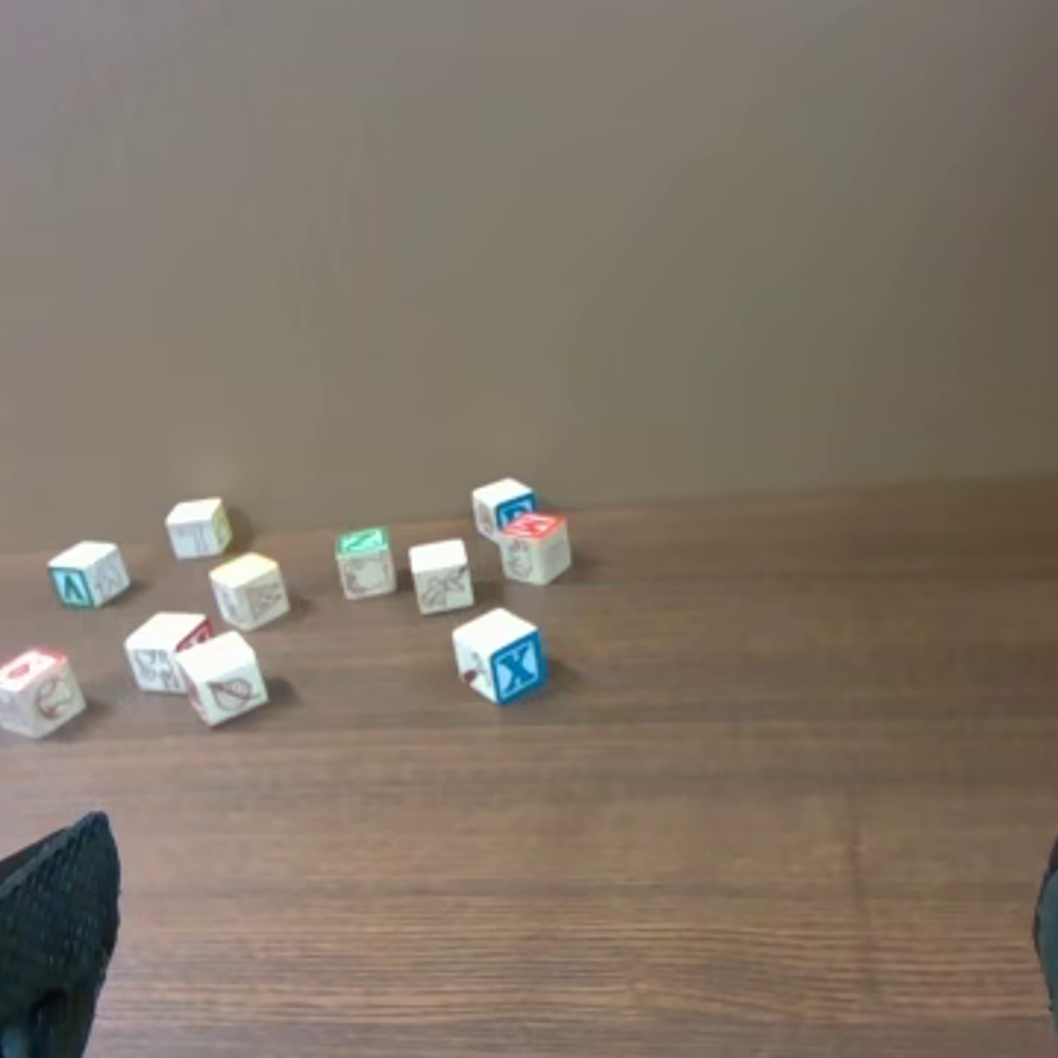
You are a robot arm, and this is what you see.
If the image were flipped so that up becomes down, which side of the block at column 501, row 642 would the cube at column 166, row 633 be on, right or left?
left
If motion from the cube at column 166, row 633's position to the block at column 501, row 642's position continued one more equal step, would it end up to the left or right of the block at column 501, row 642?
right
